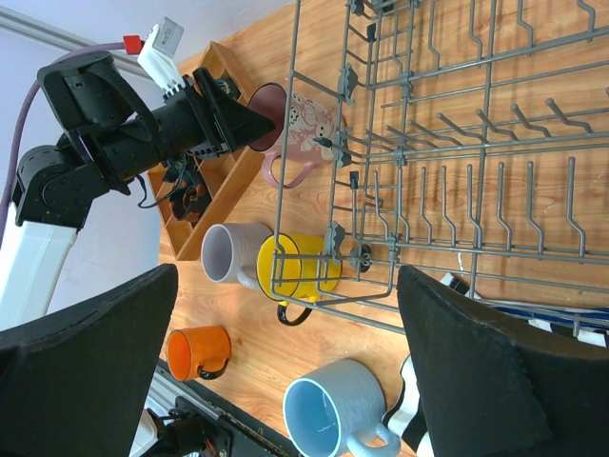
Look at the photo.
1. Find the real distance, not the image one, between point (124, 250) and point (461, 427). Round it. Say it as you would aloud.
Thirty-seven inches
2. What depth does the camera see point (429, 221) at? Round it. Say it as you would aloud.
Seventeen inches
3. Depth to point (268, 349), please. Round it. Say it as you would aloud.
Twenty-four inches
4. How far from the camera would you say point (124, 250) is? Round it. Say it as you would aloud.
Thirty-five inches
5. What's the distance from my viewpoint to point (295, 245)? Round it. Say it as you would aloud.
Eighteen inches
